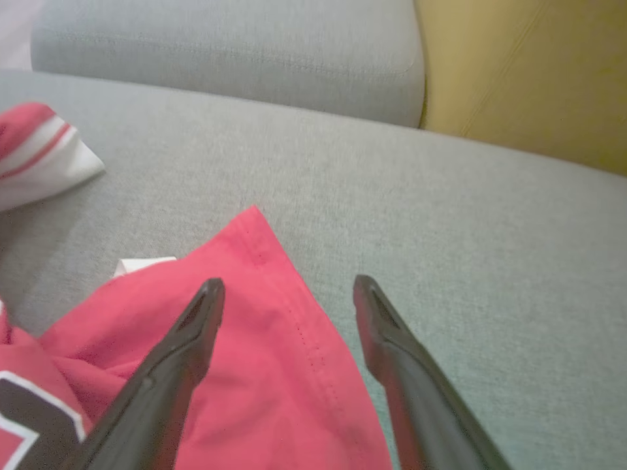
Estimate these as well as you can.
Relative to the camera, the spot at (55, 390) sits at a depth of 96mm.
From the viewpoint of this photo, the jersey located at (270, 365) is 133mm away.
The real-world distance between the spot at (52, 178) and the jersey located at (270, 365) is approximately 172mm.
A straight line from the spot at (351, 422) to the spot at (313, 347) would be 31mm long.
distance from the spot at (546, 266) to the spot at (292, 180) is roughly 171mm
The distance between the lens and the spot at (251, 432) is 117mm.
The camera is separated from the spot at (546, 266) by 212mm.
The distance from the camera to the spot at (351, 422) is 119mm.
